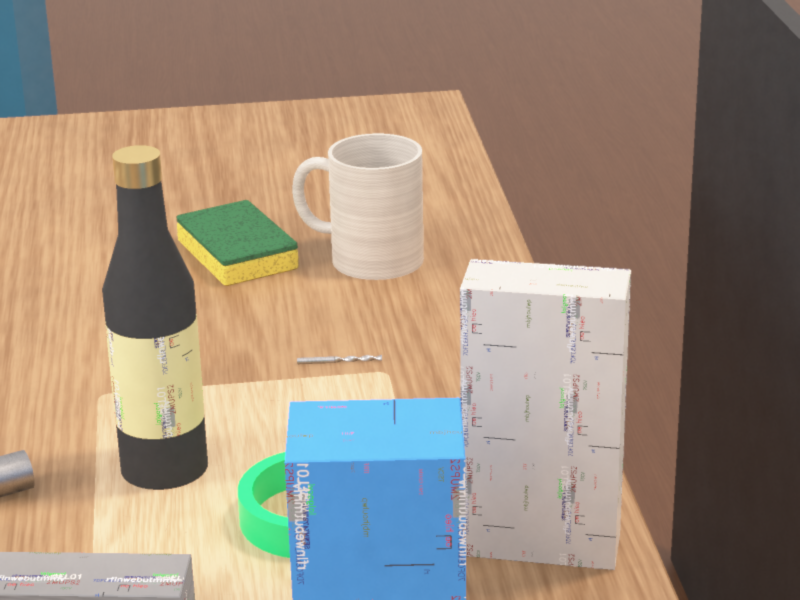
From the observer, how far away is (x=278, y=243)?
1.53 metres

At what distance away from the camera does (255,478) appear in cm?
121.2

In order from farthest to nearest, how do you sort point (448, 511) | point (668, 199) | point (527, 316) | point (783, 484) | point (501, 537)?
1. point (668, 199)
2. point (783, 484)
3. point (501, 537)
4. point (527, 316)
5. point (448, 511)

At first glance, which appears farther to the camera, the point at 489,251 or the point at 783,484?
the point at 783,484

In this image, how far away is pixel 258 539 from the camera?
1.18 metres

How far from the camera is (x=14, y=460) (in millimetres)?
1235

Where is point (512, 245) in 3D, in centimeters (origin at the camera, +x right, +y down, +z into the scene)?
(9.6, -4.6, 157.8)

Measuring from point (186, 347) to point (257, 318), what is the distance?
0.26 metres

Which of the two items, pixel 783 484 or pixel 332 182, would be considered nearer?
pixel 332 182

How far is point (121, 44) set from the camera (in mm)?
3965

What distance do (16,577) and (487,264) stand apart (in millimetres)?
336

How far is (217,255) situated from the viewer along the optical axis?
151.6 centimetres

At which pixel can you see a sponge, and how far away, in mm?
[237, 242], 1536 mm

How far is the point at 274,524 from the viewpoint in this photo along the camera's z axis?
1164 millimetres

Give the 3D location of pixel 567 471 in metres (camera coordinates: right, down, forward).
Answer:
(0.102, 0.104, 1.127)

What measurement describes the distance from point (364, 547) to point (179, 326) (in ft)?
0.89

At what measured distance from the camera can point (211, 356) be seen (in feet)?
4.63

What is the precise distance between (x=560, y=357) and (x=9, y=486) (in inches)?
15.39
